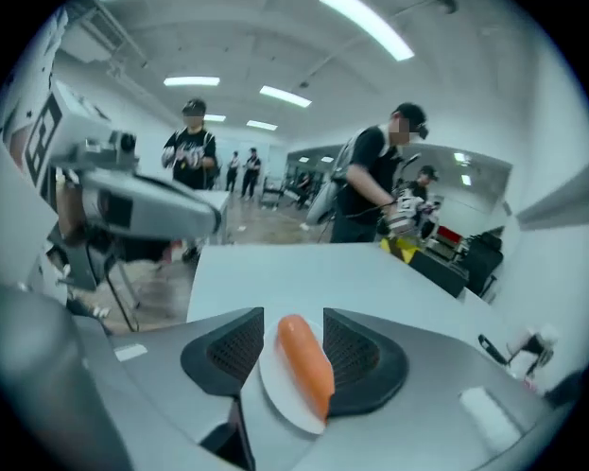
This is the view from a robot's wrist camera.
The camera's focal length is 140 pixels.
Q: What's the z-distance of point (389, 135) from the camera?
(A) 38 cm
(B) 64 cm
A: (B) 64 cm
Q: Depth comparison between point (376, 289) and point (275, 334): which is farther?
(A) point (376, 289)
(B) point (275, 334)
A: (A) point (376, 289)
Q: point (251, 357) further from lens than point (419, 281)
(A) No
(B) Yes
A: (A) No
